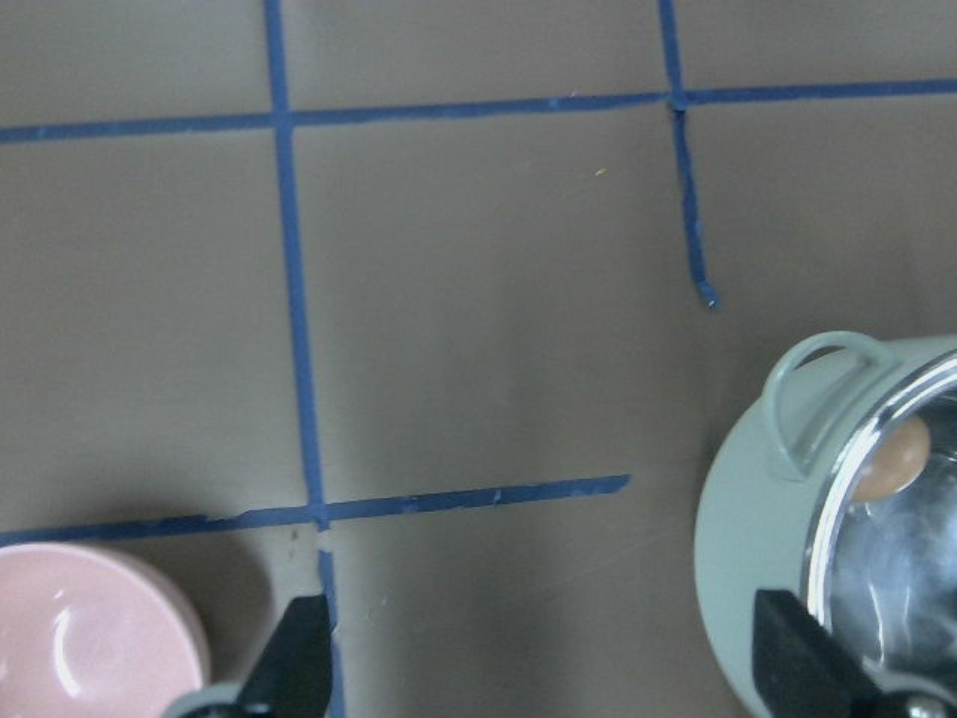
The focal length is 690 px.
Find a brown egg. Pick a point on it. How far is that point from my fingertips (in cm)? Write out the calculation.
Where the fingertips would meet: at (536, 609), depth ≈ 16.0 cm
Brown egg: at (899, 462), depth ≈ 35.6 cm
Ahead = object depth - fingertip depth = 35.6 - 16.0 = 19.6 cm
Right of the fingertips ≈ 20.2 cm
Down from the fingertips ≈ -0.4 cm
Distance = √(ahead² + right² + down²) = √(19.6² + 20.2² + (-0.4)²) = 28.1 cm
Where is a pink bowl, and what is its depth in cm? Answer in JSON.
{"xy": [100, 636], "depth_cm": 38.5}
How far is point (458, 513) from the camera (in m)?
0.411
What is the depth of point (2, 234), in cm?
40.5
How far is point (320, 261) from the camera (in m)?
0.417
